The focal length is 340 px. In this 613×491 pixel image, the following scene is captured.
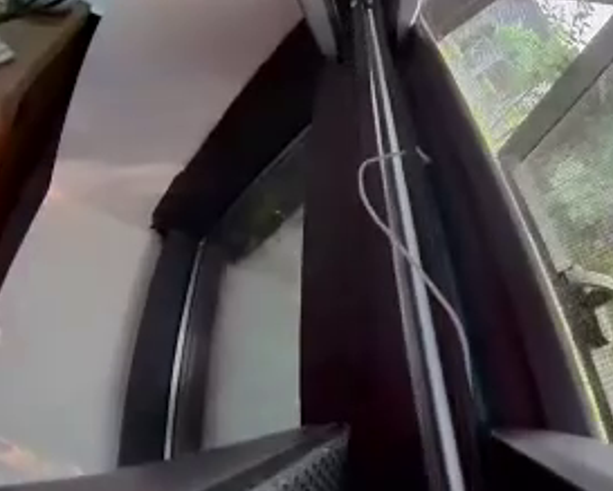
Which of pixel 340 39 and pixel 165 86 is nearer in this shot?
pixel 340 39

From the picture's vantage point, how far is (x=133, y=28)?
1.536 ft

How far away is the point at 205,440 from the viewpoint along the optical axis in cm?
63.3

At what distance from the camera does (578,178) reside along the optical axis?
0.405 m

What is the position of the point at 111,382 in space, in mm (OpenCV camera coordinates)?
(-407, 265, 664)

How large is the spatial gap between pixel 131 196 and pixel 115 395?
0.413m

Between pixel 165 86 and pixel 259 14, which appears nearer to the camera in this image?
pixel 259 14

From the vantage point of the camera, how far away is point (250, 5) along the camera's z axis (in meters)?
0.435

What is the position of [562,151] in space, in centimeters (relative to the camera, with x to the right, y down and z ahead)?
(40.6, -16.5, 44.2)

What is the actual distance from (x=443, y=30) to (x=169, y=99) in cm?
44.9

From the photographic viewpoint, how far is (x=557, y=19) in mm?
359

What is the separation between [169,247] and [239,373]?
0.338 meters

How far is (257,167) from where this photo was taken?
2.230 feet

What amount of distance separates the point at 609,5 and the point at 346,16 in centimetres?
39.4

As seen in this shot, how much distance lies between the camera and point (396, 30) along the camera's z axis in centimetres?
21.9

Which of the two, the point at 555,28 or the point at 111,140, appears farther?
the point at 111,140

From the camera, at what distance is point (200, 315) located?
2.518ft

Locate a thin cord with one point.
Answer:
(378, 220)
